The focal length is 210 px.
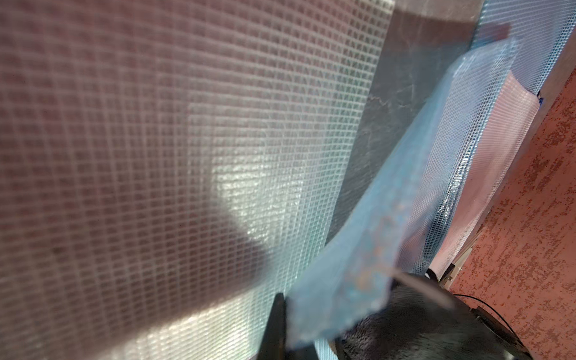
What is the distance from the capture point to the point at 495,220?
59.6cm

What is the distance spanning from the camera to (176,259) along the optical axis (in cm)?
7.1

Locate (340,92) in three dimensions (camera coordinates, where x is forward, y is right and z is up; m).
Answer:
(0.079, 0.019, 0.030)

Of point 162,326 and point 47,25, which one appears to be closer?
point 47,25

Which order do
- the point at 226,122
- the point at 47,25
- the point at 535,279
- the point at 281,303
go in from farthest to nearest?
the point at 535,279 → the point at 281,303 → the point at 226,122 → the point at 47,25

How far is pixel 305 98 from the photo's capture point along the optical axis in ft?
0.234

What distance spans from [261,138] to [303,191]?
32mm

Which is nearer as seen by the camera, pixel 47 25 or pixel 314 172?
pixel 47 25

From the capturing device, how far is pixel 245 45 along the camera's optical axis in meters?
0.055

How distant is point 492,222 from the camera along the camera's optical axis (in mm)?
603

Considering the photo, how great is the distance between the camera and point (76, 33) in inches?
1.54

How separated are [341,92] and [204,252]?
74 mm

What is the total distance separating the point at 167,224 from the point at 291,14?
2.59 inches

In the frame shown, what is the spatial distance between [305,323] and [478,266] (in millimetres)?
833

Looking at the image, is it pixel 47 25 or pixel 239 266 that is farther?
pixel 239 266

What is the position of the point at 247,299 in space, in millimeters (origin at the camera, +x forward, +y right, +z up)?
(101, -19, -53)

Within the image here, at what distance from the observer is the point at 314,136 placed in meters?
0.081

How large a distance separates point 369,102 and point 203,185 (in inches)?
2.83

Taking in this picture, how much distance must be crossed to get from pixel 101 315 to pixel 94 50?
0.222 ft

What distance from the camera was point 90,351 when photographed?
6.6cm

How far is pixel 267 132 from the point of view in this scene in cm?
6.8

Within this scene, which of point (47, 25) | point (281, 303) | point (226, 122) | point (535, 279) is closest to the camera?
point (47, 25)

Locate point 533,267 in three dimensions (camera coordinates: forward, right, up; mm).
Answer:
(553, 633, -210)
